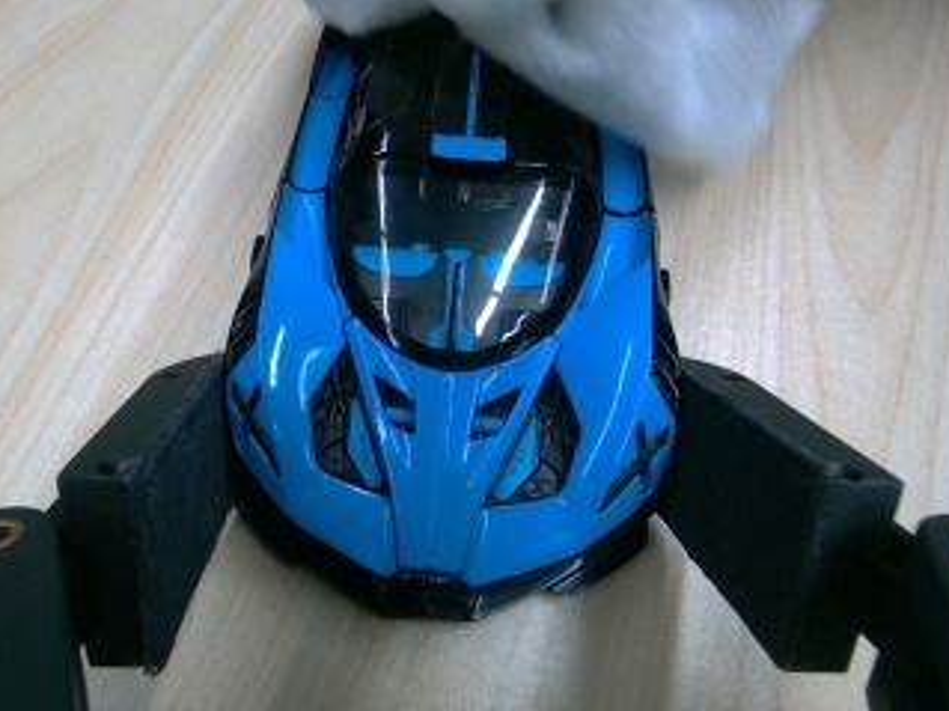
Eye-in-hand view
If you convert top-origin pixel y to y-up coordinates using y' = height - y, which has the smaller y', the car at column 450, row 346 or the white wipe at column 661, row 63? Format: JSON

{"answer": "the car"}

From the camera's view, does putting your hand on the left side of the car at column 450, row 346 and pushing move the car at column 450, row 346 toward the white wipe at column 661, row 63? Format: JSON

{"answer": "yes"}

Which word wrongly describes where the white wipe at column 661, row 63 is relative to the car at column 450, row 346, left or right? Format: JSON

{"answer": "left"}

